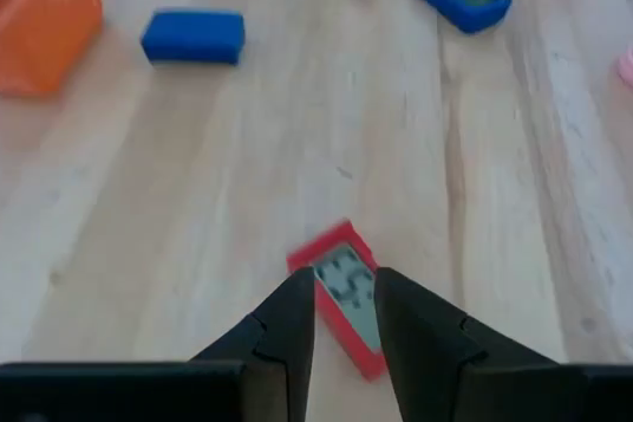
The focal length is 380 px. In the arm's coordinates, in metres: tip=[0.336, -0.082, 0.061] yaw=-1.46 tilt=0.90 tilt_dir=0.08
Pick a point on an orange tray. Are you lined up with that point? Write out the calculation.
Orange tray: pixel (10, 54)
Where the gripper would land if it went straight down: (327, 332)
Gap right in the picture ≈ -0.170 m
Gap up in the picture ≈ 0.139 m
Picture right, in the arm's axes = (cos(yaw), sin(yaw)) = (cos(-1.46), sin(-1.46)) = (0.111, -0.994)
Picture up, in the arm's axes = (-sin(yaw), cos(yaw)) = (0.994, 0.111)
Move = gap right · picture right + gap up · picture up = -0.170 · (0.111, -0.994) + 0.139 · (0.994, 0.111) = (0.119, 0.184) m
Goal = tip + move = (0.336, -0.082) + (0.119, 0.184) = (0.455, 0.102) m
Length of the move = √(0.119² + 0.184²) = 0.219 m
Lined up (within 0.02 m)? 0.219 ≥ 0.02, so no
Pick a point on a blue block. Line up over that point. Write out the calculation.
Blue block: pixel (188, 36)
Where the gripper would land if it went straight down: (327, 332)
Gap right in the picture ≈ -0.086 m
Gap up in the picture ≈ 0.186 m
Picture right, in the arm's axes = (cos(yaw), sin(yaw)) = (cos(-1.46), sin(-1.46)) = (0.111, -0.994)
Picture up, in the arm's axes = (-sin(yaw), cos(yaw)) = (0.994, 0.111)
Move = gap right · picture right + gap up · picture up = -0.086 · (0.111, -0.994) + 0.186 · (0.994, 0.111) = (0.175, 0.106) m
Goal = tip + move = (0.336, -0.082) + (0.175, 0.106) = (0.511, 0.024) m
Length of the move = √(0.175² + 0.106²) = 0.205 m
Already lined up (within 0.02 m)? 0.205 ≥ 0.02, so no
